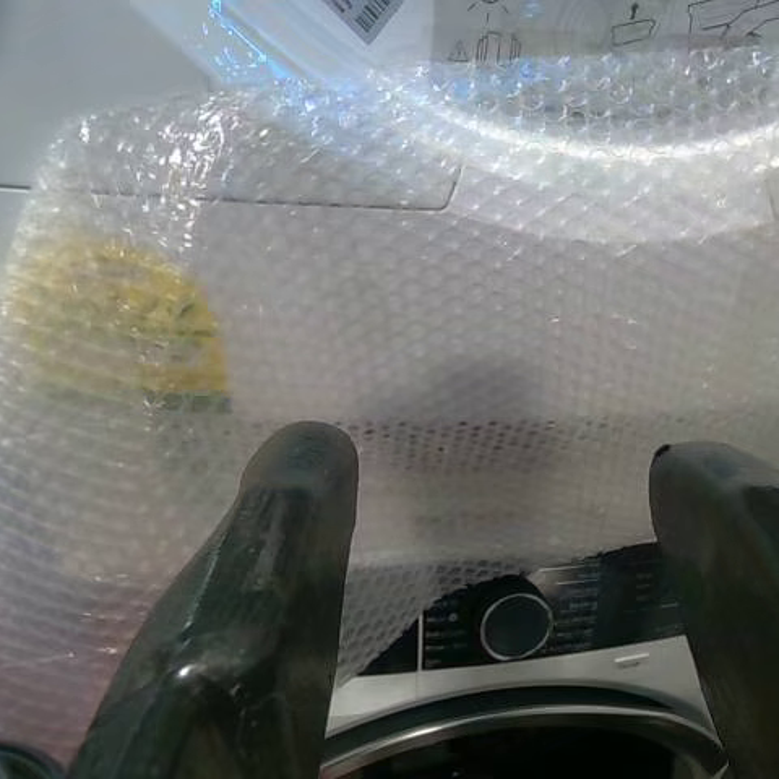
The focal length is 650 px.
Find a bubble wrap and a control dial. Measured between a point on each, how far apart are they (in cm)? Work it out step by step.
Bubble wrap: pixel (529, 275), depth ~ 26.4 cm
Control dial: pixel (515, 617), depth ~ 42.0 cm
Difference in the image plane ~ 19.2 cm
Depth difference = 42.0 - 26.4 = 15.6 cm
Total distance = sqrt(difference in the image plane**2 + depth difference**2) = sqrt(19.2**2 + 15.6**2) = 24.7 cm
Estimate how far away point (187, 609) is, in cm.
6.1
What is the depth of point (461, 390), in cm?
29.3
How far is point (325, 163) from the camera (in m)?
0.230
